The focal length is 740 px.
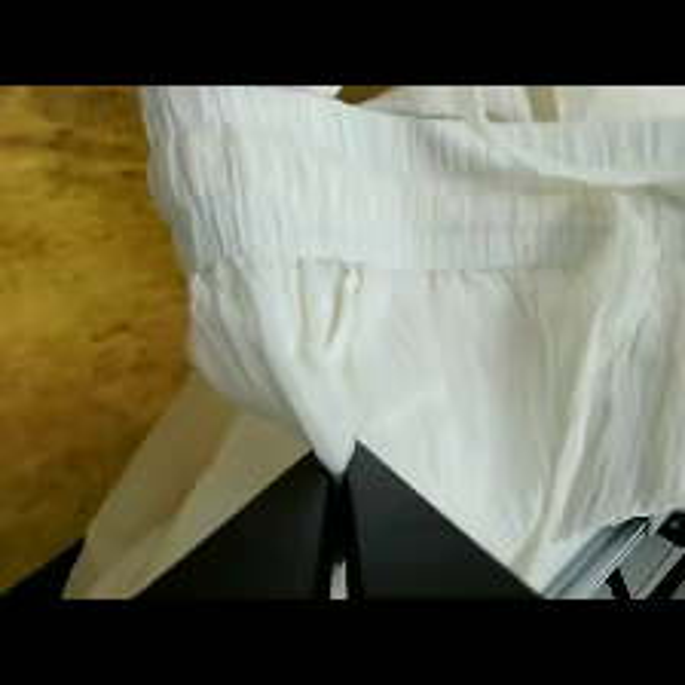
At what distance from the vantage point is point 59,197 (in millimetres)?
170

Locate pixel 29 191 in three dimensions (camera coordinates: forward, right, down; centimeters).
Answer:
(16.5, -6.5, -3.7)

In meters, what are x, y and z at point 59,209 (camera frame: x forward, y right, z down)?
(0.171, -0.061, -0.034)

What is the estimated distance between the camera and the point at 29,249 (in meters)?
0.171

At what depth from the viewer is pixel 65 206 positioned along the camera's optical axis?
0.172 metres

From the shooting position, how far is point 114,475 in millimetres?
216

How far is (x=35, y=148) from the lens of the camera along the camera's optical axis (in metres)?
0.162

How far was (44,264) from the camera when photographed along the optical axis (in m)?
0.175

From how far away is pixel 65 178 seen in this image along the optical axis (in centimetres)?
16.9

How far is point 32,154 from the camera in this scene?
6.39 inches

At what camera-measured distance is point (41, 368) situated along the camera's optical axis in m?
0.186
